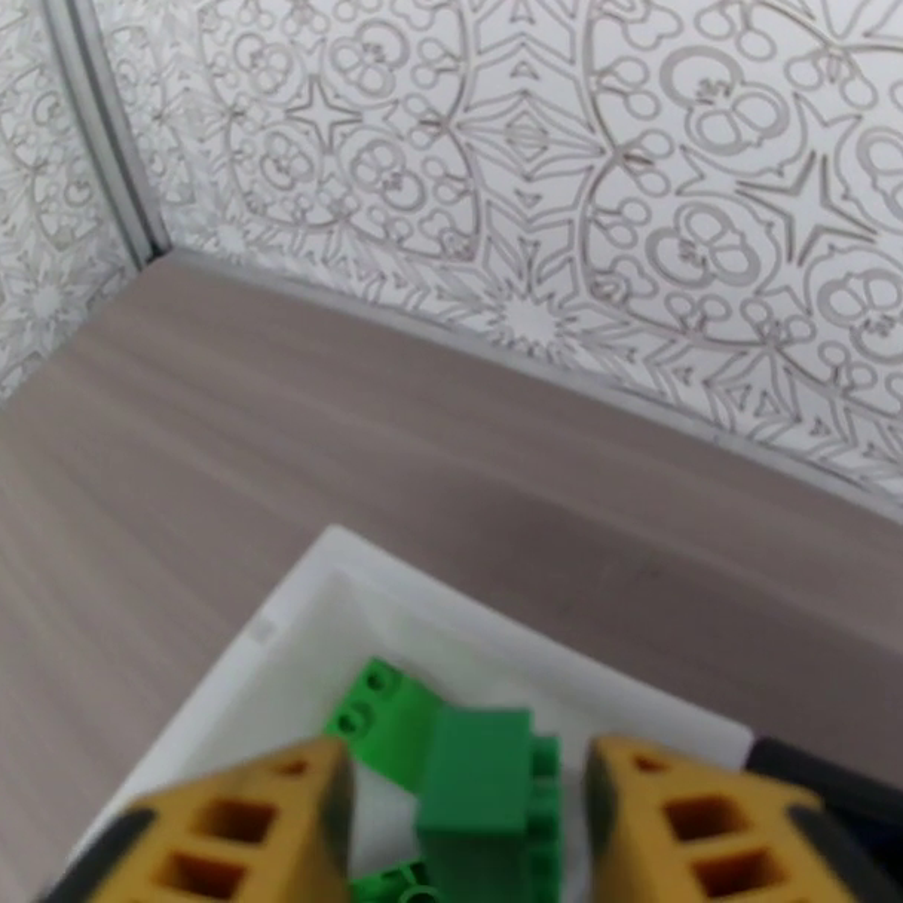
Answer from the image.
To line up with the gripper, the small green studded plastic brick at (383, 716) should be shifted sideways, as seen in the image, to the right.
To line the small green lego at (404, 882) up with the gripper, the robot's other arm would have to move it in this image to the right.
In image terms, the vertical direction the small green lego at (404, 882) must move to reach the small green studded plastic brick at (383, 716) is up.
